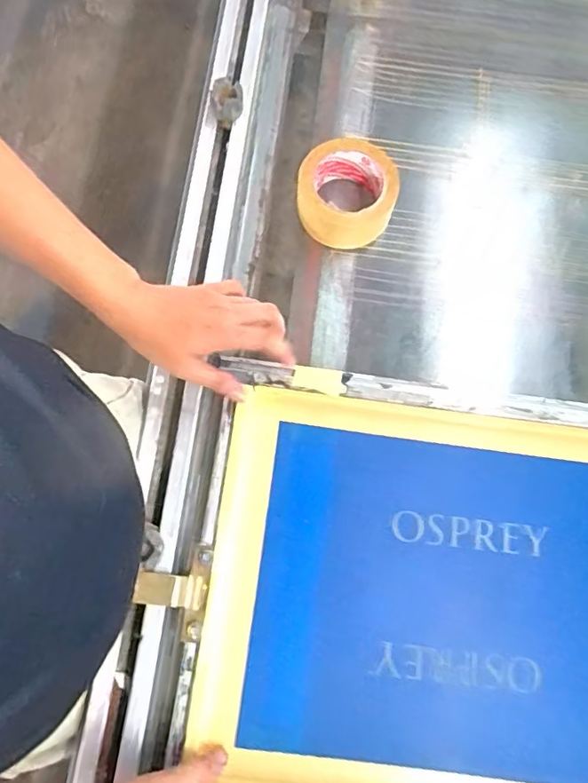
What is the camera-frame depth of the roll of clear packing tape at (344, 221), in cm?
61.9
